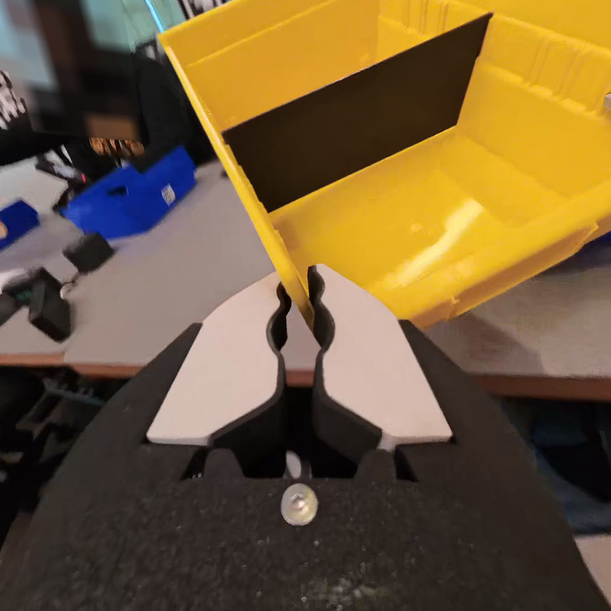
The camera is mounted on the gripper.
> How far would I have to move to get from the large bin at 470,230 to the black divider at 353,137 in a straight line? Tell me briefly.
Roughly 10.9 cm.
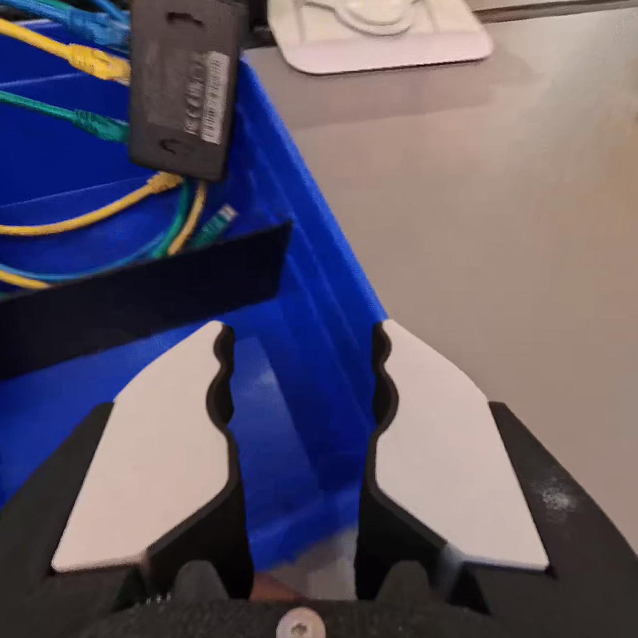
> How far would I have to move to get from the black switch at 184,77 to the black divider at 78,317 in a straight line? Tell me briefly.
Roughly 13.4 cm.
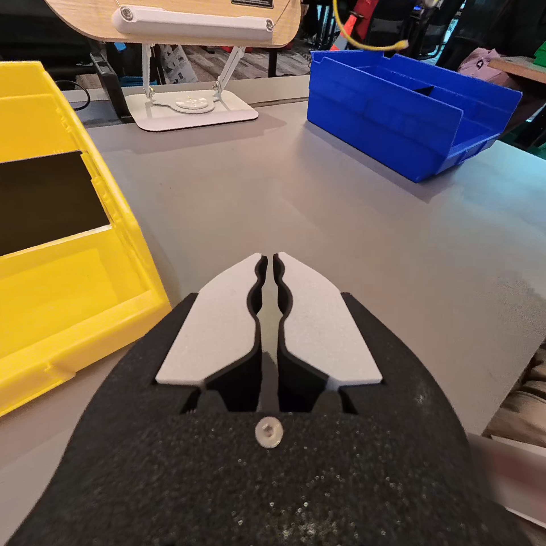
> How far would I have to move to get from the grey table at 295,206 to the white stand at 195,109 in a straight line? Tell me briefly.
Roughly 31.3 cm.
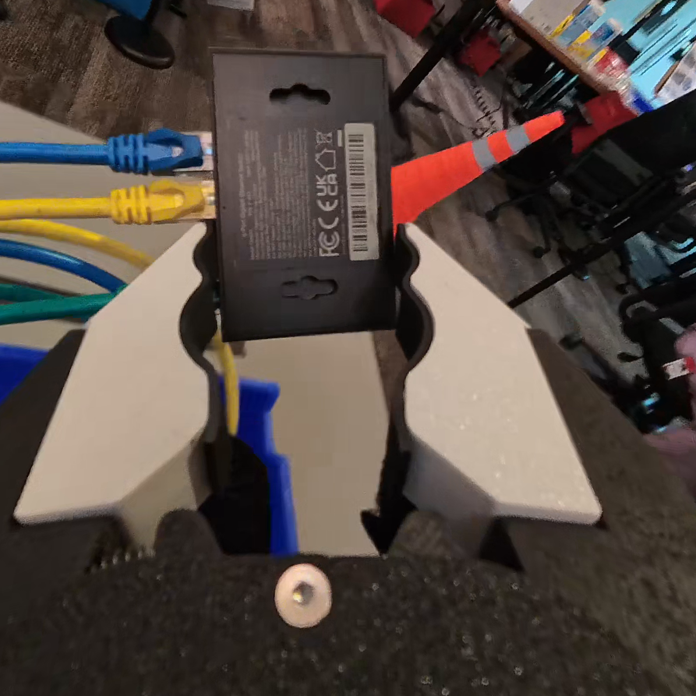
> How far would I have to move to get from the orange cone at 472,158 to the spot at pixel 152,211 in a straight line? Tell me briefly.
Roughly 171.4 cm.
